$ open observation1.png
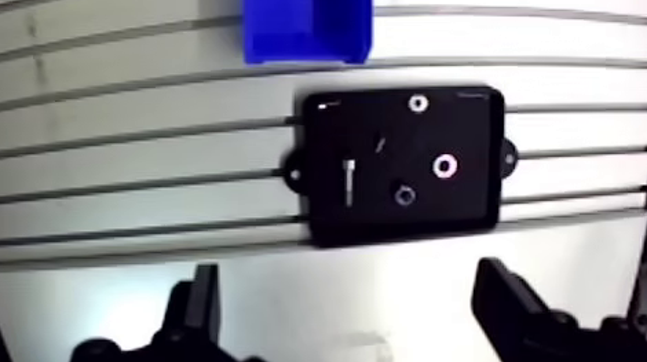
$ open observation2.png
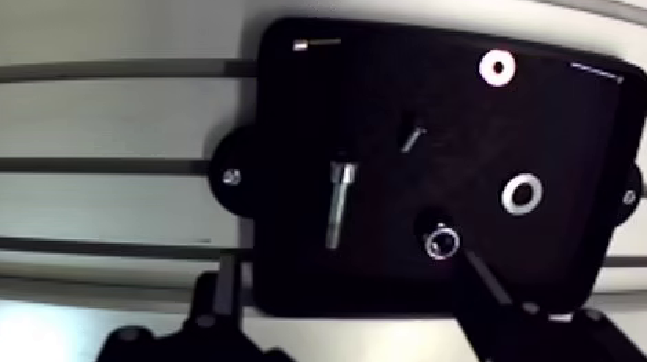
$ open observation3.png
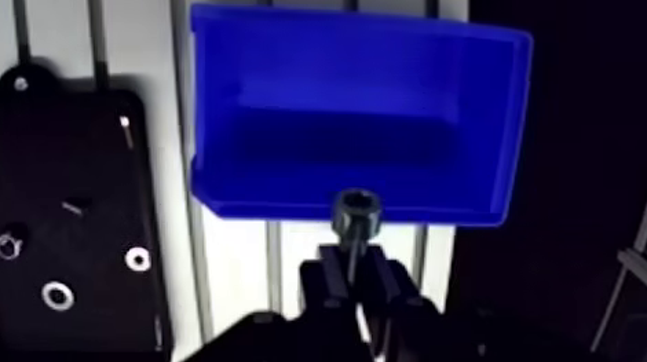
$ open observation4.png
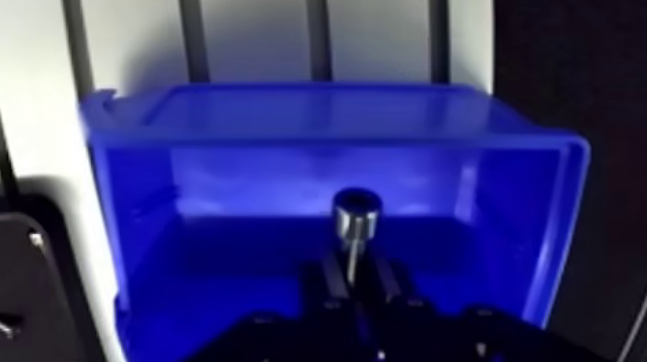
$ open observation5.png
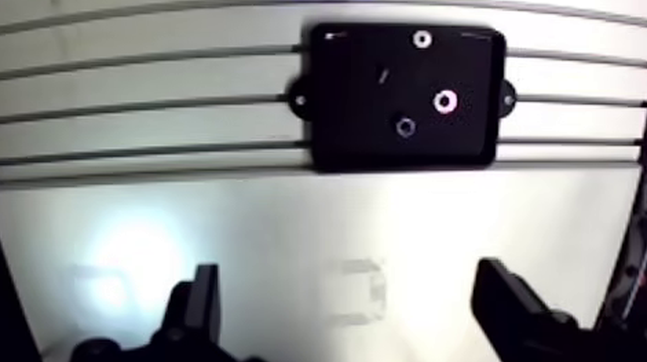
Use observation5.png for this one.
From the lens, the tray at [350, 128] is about 0.539 m away.
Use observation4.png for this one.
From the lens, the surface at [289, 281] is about 0.239 m away.
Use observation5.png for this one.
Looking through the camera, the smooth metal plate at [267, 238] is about 0.577 m away.
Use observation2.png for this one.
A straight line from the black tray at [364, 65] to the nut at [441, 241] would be 0.099 m long.
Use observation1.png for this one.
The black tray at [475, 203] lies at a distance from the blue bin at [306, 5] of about 0.263 m.
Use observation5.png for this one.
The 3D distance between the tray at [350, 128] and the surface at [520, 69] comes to 0.199 m.
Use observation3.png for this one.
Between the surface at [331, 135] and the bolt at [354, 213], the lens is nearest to the bolt at [354, 213].
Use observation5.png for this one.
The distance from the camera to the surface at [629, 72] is 0.545 m.
